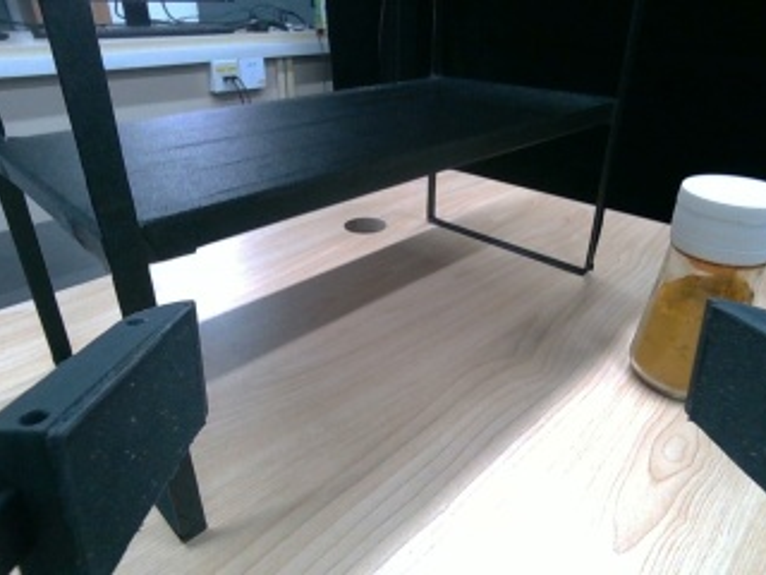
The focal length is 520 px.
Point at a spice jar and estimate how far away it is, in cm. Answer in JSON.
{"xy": [736, 209], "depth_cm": 33.5}
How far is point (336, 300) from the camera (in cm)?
52.1
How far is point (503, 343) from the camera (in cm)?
45.7
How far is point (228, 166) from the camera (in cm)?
27.3
